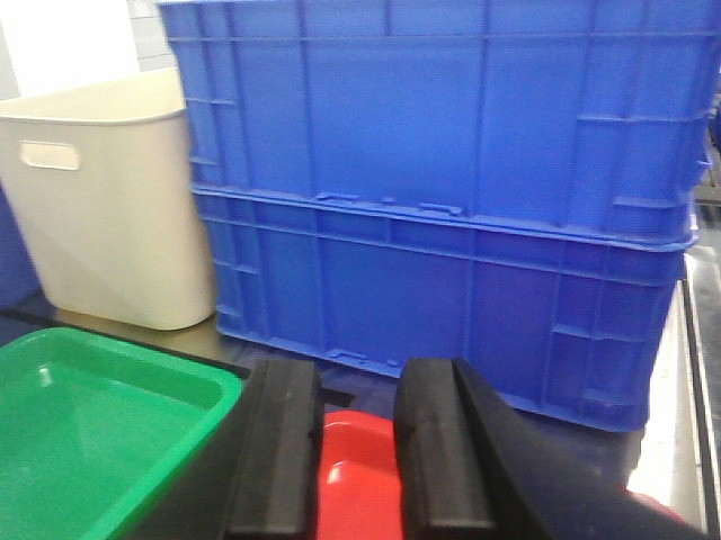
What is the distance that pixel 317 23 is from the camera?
1.345 feet

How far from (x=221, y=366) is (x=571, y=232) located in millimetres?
347

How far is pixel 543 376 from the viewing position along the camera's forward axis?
0.445 meters

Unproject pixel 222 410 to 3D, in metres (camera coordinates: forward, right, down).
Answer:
(0.442, -0.107, 0.124)

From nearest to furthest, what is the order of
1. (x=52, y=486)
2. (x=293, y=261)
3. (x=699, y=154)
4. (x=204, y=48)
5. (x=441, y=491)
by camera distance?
(x=441, y=491) < (x=699, y=154) < (x=52, y=486) < (x=204, y=48) < (x=293, y=261)

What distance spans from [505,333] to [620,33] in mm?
229

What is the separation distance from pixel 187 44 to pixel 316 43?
12.1 cm

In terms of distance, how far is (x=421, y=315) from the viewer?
1.558 ft

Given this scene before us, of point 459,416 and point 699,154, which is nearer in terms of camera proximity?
point 459,416

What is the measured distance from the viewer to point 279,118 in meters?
0.458

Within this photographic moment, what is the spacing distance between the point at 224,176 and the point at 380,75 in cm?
17.9

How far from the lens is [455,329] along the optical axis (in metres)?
0.466

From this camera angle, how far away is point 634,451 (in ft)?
1.384

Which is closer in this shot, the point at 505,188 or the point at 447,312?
the point at 505,188

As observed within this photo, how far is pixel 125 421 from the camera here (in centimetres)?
47.7

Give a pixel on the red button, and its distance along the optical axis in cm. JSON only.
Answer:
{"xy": [355, 474], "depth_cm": 41.3}

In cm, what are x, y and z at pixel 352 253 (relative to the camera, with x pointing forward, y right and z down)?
(48.0, -0.6, 0.0)

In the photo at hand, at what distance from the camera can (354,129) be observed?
43.4 centimetres
